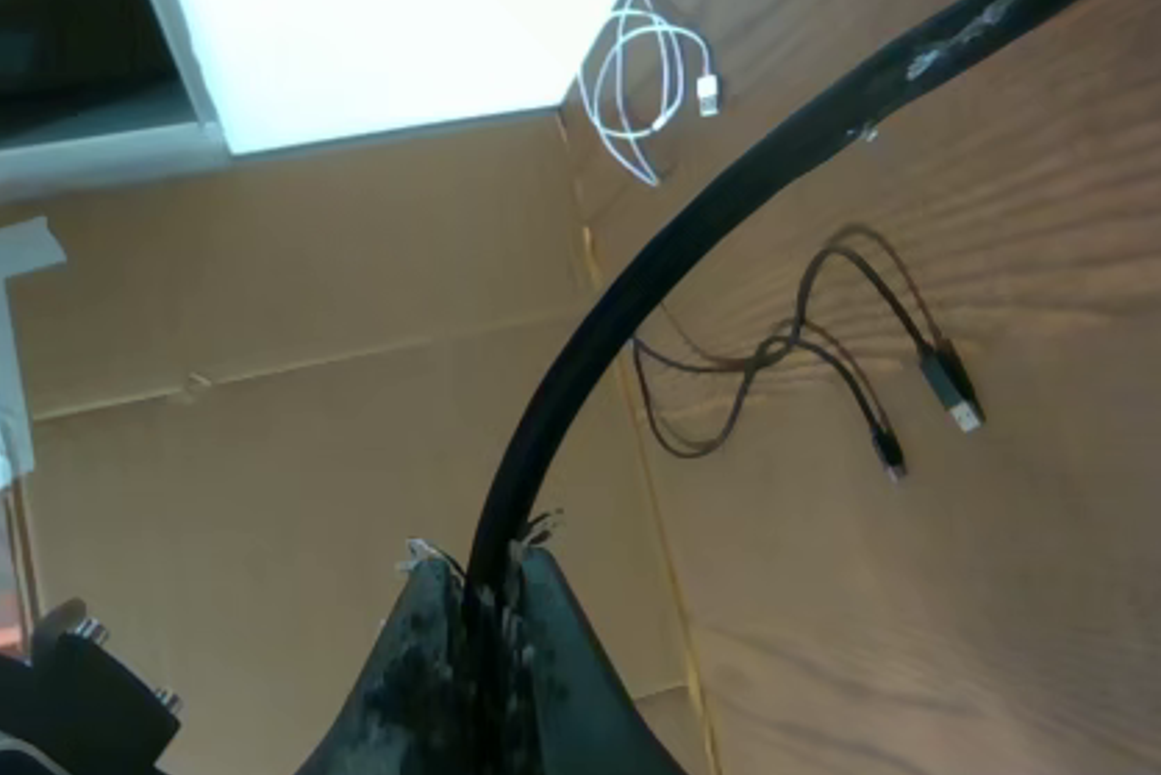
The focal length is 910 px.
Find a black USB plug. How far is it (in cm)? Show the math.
Pixel: (942, 370)
Opposite edges: (933, 348), (974, 430)
Apparent size = √((974 - 933)² + (430 - 348)²) = 92 px
Physical size ≈ 4.3 cm
Distance = focal length · physical size / apparent size = 910 · 4.3 / 92 = 42.5 cm
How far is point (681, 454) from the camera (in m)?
0.804
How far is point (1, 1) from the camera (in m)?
0.848
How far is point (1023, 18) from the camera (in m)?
0.070
